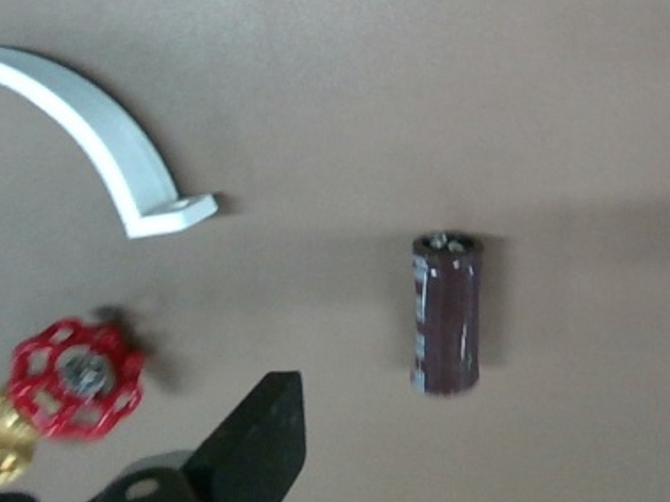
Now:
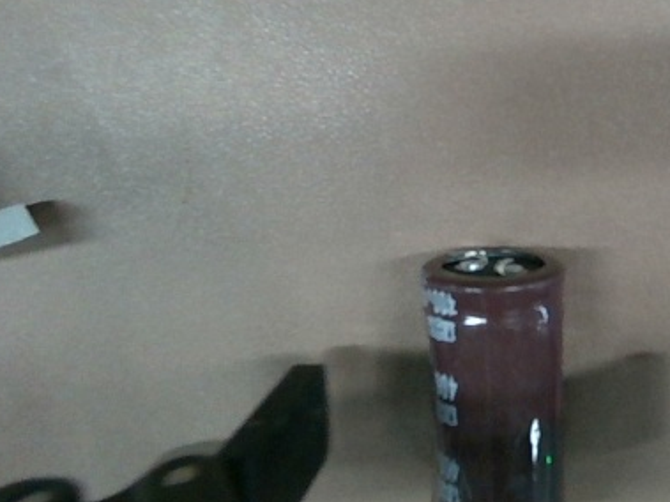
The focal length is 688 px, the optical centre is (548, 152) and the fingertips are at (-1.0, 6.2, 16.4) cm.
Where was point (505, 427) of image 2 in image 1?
[448, 323]
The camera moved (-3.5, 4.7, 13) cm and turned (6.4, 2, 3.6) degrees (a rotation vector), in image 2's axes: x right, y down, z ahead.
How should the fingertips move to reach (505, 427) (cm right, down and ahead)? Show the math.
In image 1: (448, 323)
Lens distortion: small
With the camera's turn undone = (448, 323) rotated by (-6.4, -2, -3.6) degrees = (433, 416)
Disparity in x = 433 − 505 = -72 px
Pixels from centre = 433 − 548 = -115 px
Depth = (focal length × move right − pixels from centre × move ahead) / disparity = (688 × (-3.5) − (-115) × 13) / (-72) = (-2408 − (-1495)) / (-72) = -913 / (-72) = 12.7 cm
Right of the camera = (x − centre x) × depth / focal length = (505 − 548) × 12.7 / 688 = -0.8 cm
Down from the camera = (y − centre y) × depth / focal length = (427 − 152) × 12.7 / 688 = 5.1 cm
Offset = (right, down, depth) − fingertips = (-0.8, 5.1, 12.7) − (-1.0, 6.2, 16.4) = (0.2, -1.1, -3.7) cm
If I closed now, would that point be between the fingertips? maybe
